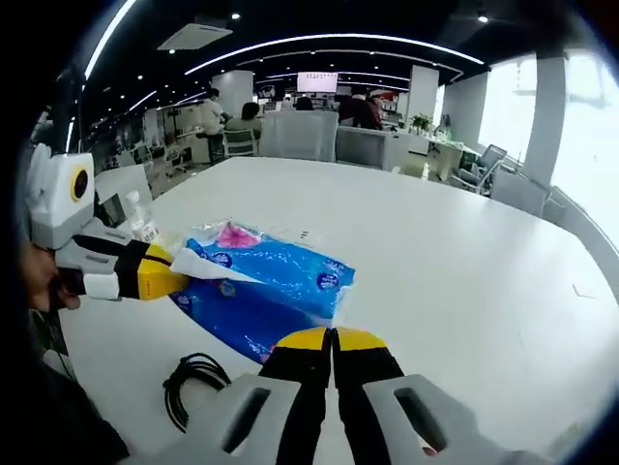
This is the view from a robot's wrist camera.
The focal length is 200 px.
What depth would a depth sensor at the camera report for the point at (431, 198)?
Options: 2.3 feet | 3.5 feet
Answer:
2.3 feet
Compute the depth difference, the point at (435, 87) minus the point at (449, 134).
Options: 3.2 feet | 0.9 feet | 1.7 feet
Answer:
3.2 feet
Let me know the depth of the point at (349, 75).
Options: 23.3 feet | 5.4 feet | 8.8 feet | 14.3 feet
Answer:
14.3 feet
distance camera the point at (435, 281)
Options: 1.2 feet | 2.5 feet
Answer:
1.2 feet
